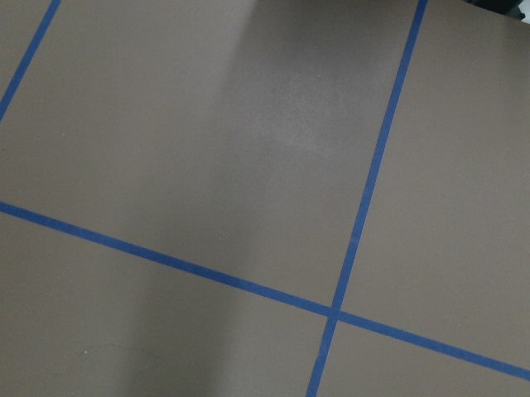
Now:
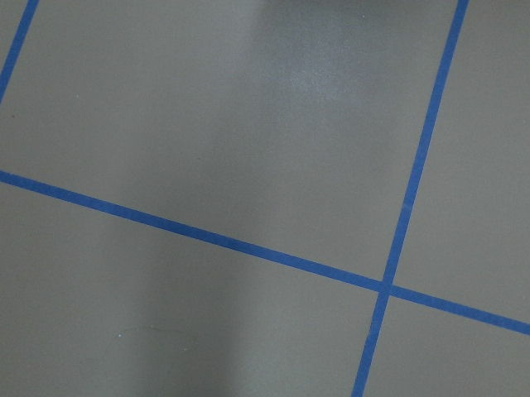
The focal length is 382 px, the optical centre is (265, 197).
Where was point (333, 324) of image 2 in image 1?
[286, 346]
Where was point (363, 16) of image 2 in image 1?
[319, 75]
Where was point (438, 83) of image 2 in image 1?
[382, 133]
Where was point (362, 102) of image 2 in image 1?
[316, 148]
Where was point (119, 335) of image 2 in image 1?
[88, 352]
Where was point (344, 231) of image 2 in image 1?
[298, 261]
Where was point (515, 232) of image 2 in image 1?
[449, 265]
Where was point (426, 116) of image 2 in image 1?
[371, 161]
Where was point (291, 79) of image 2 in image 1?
[255, 126]
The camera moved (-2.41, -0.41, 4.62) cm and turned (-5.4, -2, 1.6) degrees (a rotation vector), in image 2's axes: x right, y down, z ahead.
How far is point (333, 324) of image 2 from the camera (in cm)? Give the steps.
In image 1: (286, 346)
Lens distortion: small
Corrected for the turn = (286, 346) rotated by (5.4, 2, -1.6) degrees = (302, 305)
Shift in x = 302 − 333 = -31 px
Pixels from centre = 302 − 265 = 37 px
Depth = (focal length × move right − pixels from centre × move ahead) ÷ shift = (382 × (-2.41) − 37 × 4.62) ÷ (-31) = (-920.62 − 170.94) ÷ (-31) = -1091.56 ÷ (-31) = 35.2 cm
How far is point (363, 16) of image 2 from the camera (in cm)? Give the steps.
In image 1: (319, 75)
Lens distortion: small
Corrected for the turn = (319, 75) rotated by (5.4, 2, -1.6) degrees = (331, 31)
Shift in x = 331 − 363 = -32 px
Pixels from centre = 331 − 265 = 66 px
Depth = (focal length × move right − pixels from centre × move ahead) ÷ shift = (382 × (-2.41) − 66 × 4.62) ÷ (-32) = (-920.62 − 304.92) ÷ (-32) = -1225.54 ÷ (-32) = 38.3 cm
